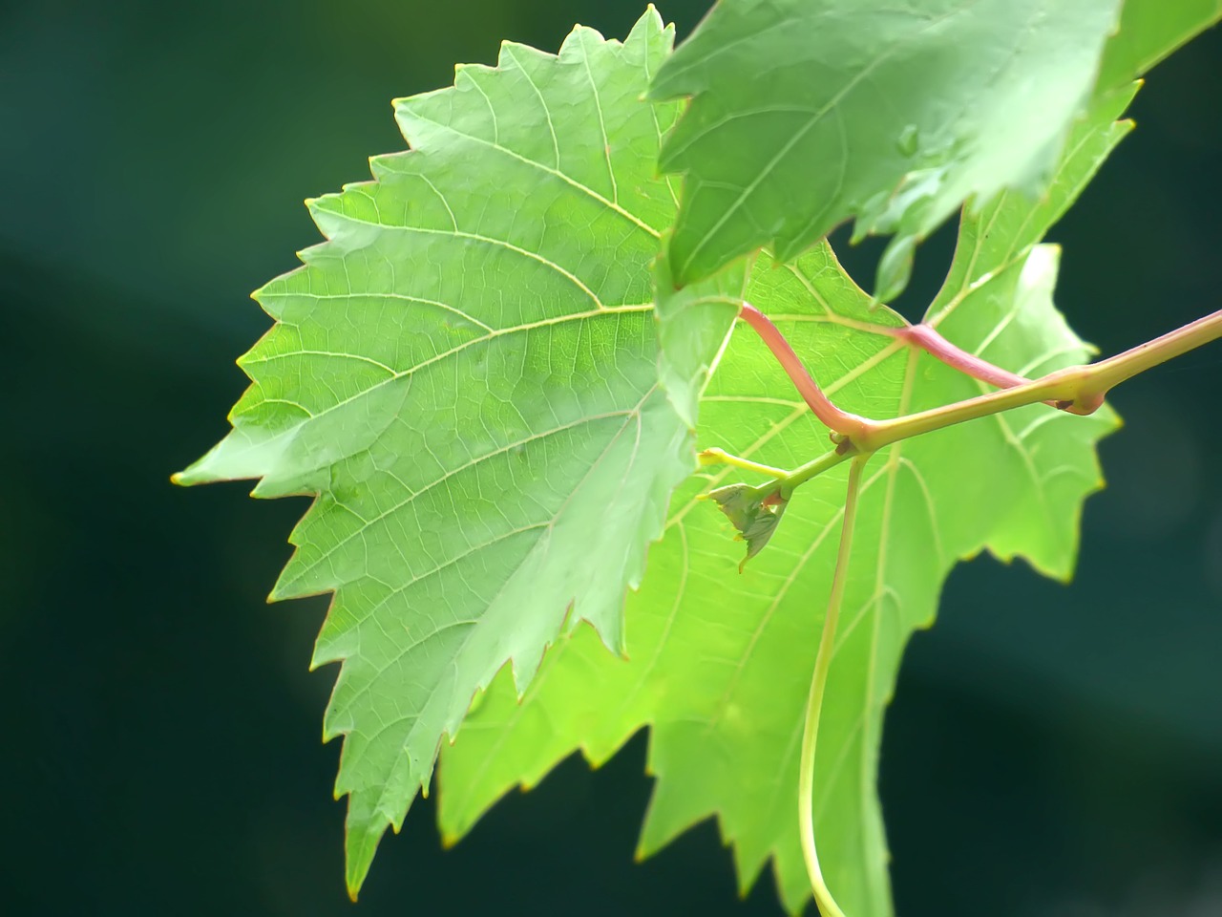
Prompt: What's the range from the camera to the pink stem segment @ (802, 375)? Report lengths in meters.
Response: Roughly 0.221m.

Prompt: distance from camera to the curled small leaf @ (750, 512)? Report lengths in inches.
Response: Roughly 8.5in.

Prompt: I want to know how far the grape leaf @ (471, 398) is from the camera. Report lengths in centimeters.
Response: Roughly 23.6cm.

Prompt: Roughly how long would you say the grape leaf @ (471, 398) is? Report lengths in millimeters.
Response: Roughly 119mm.

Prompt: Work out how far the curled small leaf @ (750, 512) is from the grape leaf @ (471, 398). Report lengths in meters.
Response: Roughly 0.044m.

